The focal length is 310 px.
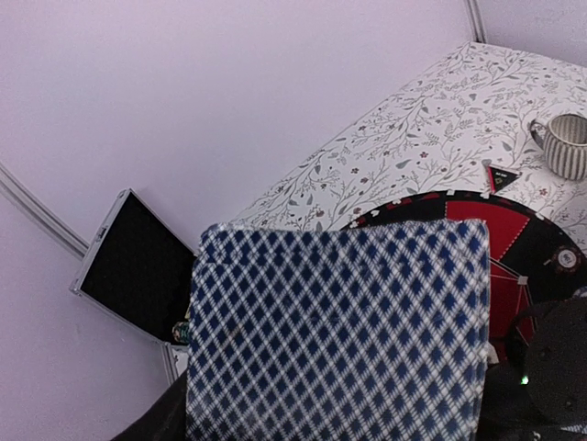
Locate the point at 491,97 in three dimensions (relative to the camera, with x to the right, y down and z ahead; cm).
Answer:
(43.4, -25.7, 55.0)

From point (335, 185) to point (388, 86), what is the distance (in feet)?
1.08

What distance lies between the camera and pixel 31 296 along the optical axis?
36.7 centimetres

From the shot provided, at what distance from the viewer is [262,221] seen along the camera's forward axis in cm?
65.1

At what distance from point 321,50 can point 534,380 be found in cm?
66.6

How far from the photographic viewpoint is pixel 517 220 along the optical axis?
371 mm

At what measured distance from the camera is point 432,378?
0.155ft

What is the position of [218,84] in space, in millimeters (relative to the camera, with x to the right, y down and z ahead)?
(-139, -252, 554)

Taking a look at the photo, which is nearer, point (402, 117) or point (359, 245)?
point (359, 245)

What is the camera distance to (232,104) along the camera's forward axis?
0.58m

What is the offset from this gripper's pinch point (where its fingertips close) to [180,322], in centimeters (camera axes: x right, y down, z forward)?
(-20.2, 13.9, 43.0)

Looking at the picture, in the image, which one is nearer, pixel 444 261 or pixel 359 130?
pixel 444 261

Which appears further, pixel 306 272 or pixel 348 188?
pixel 348 188

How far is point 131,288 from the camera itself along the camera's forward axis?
1.549 ft

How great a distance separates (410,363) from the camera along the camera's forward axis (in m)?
0.05

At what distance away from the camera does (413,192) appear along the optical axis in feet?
1.66

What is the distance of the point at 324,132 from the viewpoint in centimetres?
70.9

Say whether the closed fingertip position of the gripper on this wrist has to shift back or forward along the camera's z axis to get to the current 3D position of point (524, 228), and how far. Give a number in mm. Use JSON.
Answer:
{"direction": "forward", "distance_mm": 264}

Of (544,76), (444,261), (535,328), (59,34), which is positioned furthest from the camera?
(544,76)

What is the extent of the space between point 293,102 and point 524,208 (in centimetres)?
48.9

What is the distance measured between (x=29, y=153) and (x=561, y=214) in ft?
2.94

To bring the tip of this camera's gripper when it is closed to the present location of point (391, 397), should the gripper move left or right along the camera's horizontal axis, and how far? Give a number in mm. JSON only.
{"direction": "right", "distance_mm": 18}

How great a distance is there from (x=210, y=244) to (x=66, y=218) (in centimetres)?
63.2

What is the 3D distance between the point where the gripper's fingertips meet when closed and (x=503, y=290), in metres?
0.36

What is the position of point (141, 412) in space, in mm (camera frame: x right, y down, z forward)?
(-250, 327, 413)

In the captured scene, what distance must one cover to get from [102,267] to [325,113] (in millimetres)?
553

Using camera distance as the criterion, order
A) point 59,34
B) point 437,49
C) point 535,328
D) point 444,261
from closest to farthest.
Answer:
point 444,261 < point 535,328 < point 59,34 < point 437,49
